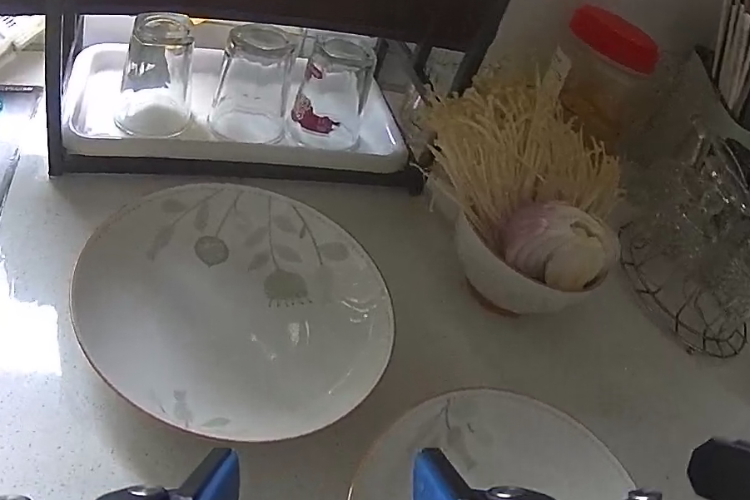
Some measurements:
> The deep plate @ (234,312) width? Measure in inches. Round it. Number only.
7
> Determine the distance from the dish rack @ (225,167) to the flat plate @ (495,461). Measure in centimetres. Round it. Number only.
28
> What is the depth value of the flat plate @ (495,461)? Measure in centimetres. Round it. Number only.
35
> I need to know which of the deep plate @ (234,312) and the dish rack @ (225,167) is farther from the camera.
dish rack
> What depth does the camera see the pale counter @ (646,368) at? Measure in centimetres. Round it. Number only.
46
